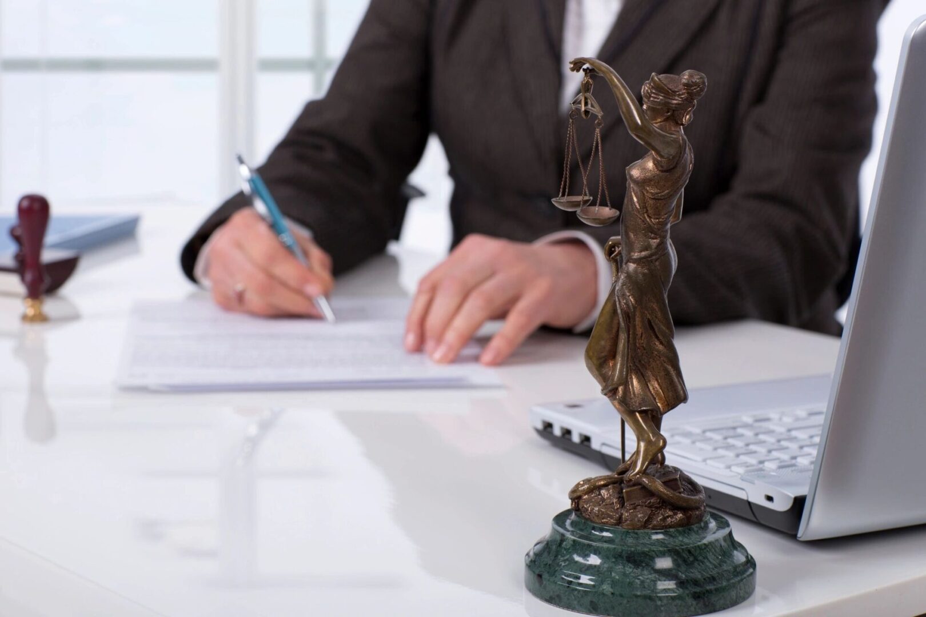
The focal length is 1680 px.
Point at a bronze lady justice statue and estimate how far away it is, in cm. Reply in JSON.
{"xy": [643, 283], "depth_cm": 77.1}
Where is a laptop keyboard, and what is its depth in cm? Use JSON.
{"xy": [751, 441], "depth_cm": 92.3}
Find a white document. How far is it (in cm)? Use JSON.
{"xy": [283, 351], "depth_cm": 122.9}
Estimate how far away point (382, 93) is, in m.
1.72
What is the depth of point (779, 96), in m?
1.50
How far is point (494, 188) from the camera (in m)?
1.71
